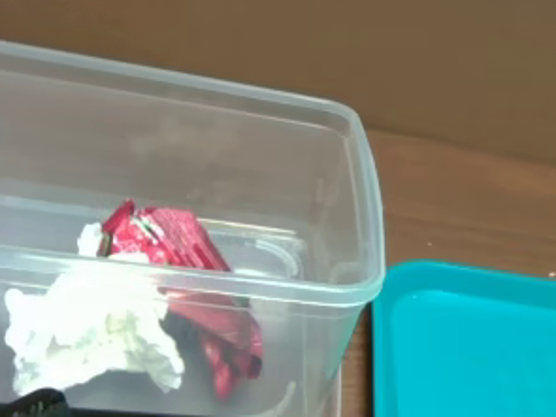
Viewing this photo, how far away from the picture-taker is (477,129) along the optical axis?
60.8 cm

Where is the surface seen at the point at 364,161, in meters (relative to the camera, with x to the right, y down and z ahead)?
(0.044, -0.024, 0.303)

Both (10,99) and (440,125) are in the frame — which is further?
(440,125)

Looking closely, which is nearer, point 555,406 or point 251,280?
point 251,280

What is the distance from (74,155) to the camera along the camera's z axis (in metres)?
0.39

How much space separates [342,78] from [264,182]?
0.24 meters

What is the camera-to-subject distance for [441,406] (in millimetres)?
312

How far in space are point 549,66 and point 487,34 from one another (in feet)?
0.24

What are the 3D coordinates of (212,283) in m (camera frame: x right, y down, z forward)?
(-0.022, 0.026, 0.217)

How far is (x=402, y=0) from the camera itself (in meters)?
0.55

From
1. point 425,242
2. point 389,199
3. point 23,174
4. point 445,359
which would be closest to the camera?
point 445,359

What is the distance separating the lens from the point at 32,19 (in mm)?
589

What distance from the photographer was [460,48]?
56.5 cm

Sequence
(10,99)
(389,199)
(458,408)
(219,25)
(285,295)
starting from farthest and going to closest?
(219,25)
(389,199)
(10,99)
(458,408)
(285,295)

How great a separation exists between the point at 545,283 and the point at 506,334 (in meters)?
0.06

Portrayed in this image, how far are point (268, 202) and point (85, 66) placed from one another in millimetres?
132

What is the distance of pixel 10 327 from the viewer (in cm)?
25.8

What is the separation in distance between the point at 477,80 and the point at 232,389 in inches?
16.73

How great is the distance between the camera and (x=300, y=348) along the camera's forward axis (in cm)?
24.4

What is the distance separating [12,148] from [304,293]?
248mm

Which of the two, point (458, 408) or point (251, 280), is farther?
point (458, 408)

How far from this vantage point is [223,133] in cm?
37.8

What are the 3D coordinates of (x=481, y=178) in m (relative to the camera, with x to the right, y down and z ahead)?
(0.191, -0.028, 0.554)
